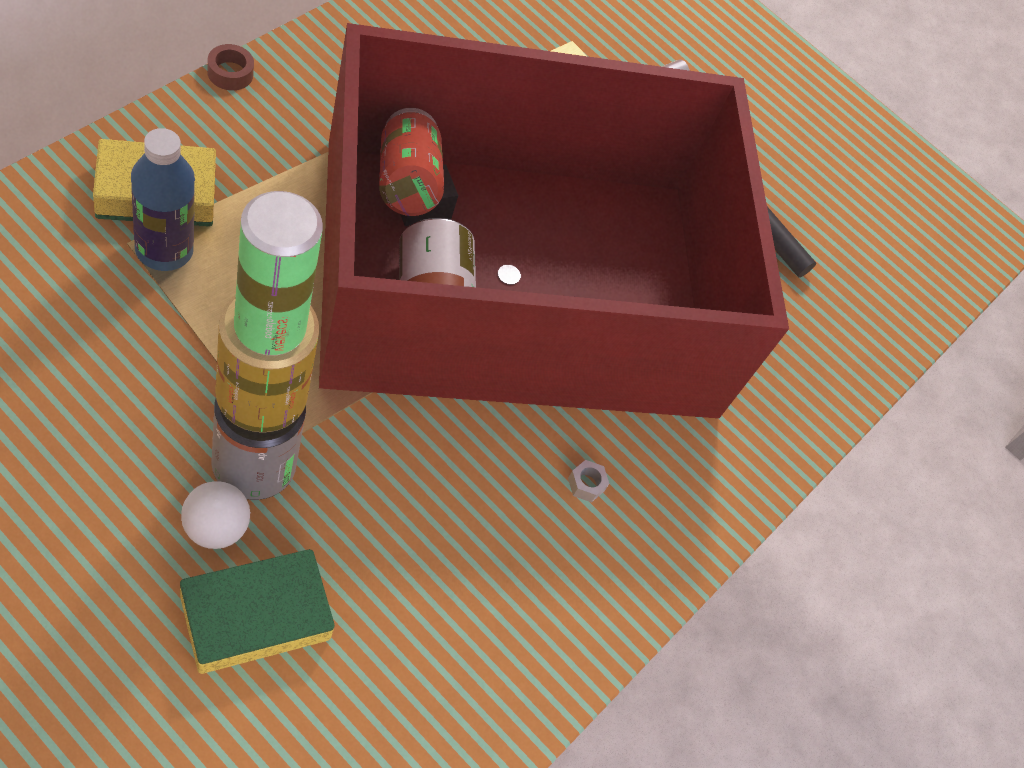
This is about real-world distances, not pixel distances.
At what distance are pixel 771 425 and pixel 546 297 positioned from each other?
32.9cm

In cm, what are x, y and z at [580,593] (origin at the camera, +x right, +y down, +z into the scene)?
(6.2, 18.9, 112.0)

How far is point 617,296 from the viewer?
1290 millimetres

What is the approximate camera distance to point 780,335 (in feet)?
3.651

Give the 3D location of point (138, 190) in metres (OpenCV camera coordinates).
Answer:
(-0.329, -0.171, 1.093)

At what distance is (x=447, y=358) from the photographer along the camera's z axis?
1123mm

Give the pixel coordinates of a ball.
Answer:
(215, 515)

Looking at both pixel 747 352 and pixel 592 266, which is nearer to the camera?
pixel 747 352

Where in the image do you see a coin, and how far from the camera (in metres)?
(509, 274), 1.270 metres

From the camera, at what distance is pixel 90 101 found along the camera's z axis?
1.609 m

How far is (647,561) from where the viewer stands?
1151 mm

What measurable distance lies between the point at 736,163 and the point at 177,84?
58.7cm

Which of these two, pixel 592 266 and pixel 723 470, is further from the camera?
pixel 592 266

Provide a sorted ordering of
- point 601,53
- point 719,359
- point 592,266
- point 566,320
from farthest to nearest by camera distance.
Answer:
point 601,53
point 592,266
point 719,359
point 566,320

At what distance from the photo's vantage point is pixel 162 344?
3.769ft

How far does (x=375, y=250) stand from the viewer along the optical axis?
4.099 ft

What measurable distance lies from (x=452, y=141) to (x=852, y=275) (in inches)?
18.55

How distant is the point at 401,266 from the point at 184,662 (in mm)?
418

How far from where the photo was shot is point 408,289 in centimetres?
103.2
